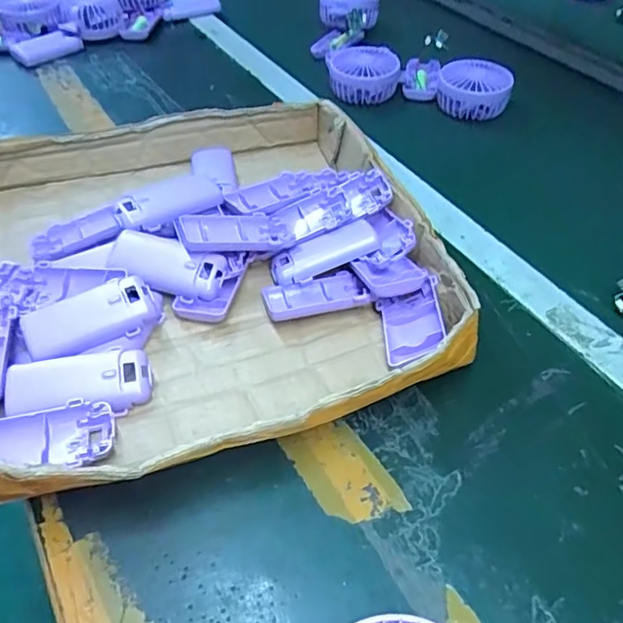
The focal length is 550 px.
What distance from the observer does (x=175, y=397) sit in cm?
39.7

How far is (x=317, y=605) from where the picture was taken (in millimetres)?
313

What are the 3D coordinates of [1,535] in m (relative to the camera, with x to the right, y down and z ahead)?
(-0.644, 0.466, 1.151)

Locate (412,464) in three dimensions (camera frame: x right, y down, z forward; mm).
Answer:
(68, 103, 373)

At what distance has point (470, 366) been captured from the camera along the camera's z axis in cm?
42.7

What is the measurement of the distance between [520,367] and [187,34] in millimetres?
774

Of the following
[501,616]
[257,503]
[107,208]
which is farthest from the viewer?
[107,208]

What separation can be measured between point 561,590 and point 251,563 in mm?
181

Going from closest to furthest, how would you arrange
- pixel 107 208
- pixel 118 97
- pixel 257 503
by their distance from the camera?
pixel 257 503 → pixel 107 208 → pixel 118 97

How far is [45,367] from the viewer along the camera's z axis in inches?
15.11

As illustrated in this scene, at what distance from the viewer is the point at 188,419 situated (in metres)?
0.38

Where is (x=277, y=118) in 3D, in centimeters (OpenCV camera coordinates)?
(-3.7, -21.1, 60.6)

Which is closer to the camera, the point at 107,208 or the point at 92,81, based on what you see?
the point at 107,208

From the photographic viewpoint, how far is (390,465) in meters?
0.37

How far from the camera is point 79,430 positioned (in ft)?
1.20

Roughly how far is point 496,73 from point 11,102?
631 millimetres

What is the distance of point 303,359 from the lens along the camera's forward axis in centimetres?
42.0

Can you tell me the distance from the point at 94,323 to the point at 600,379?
385mm

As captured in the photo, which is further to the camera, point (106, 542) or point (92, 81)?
point (92, 81)

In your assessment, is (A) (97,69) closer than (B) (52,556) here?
No

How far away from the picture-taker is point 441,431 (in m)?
0.39

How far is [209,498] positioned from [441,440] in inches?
6.38
